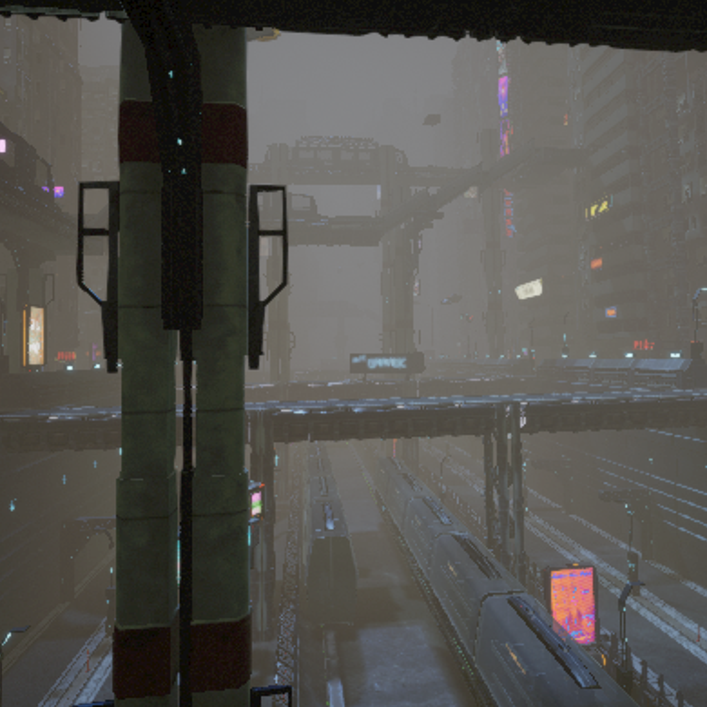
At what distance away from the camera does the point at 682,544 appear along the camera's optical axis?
37.9 meters

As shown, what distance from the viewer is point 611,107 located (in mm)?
61501

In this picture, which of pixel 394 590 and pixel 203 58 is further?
pixel 394 590

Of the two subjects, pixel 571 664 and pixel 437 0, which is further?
pixel 571 664

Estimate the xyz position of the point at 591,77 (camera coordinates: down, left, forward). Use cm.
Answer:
(-3279, -2825, 6550)

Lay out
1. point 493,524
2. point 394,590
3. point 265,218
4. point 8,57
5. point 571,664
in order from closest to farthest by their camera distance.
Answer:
point 571,664 < point 493,524 < point 394,590 < point 8,57 < point 265,218

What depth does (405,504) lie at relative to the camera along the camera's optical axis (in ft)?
142

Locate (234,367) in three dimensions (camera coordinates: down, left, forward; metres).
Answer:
(0.20, 2.06, 10.33)

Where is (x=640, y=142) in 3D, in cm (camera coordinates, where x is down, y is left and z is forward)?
(-2185, -2965, 5726)

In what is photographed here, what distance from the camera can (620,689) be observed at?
22.6m

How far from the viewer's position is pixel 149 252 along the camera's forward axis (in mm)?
10162

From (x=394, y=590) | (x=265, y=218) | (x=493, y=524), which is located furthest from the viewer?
(x=265, y=218)

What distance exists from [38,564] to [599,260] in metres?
59.7

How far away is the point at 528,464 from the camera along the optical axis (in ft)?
208

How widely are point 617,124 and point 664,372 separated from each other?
3399 centimetres

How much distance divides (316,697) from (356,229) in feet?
160

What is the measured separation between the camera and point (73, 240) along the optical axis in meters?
41.3

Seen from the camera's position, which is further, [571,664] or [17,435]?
[17,435]

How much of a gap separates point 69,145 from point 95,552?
4329 centimetres

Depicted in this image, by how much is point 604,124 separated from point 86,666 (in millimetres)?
66618

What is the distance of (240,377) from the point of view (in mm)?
10428

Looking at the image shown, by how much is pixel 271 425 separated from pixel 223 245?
22.0 metres

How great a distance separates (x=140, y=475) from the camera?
1018 cm
